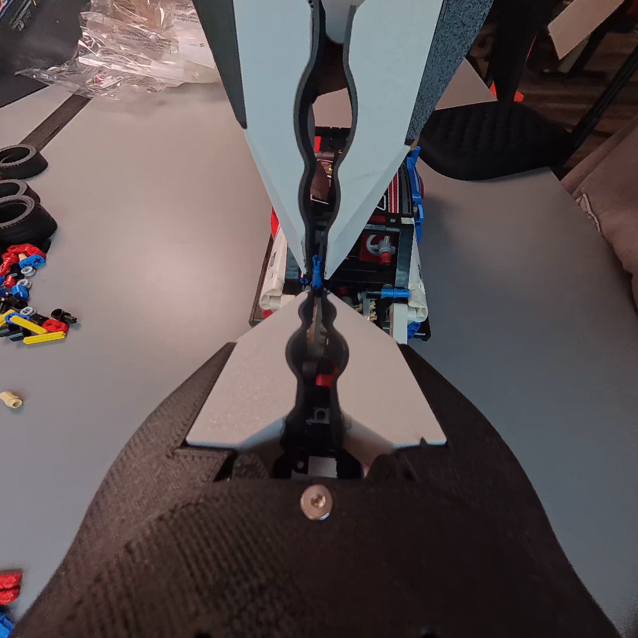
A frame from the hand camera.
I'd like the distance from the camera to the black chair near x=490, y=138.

0.301 meters

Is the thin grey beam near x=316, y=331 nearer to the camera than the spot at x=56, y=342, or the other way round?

the thin grey beam near x=316, y=331

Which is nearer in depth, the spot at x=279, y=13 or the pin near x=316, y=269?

the spot at x=279, y=13

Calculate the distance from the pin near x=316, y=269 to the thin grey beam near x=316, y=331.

0.032 meters

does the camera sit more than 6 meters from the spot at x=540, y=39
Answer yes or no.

no

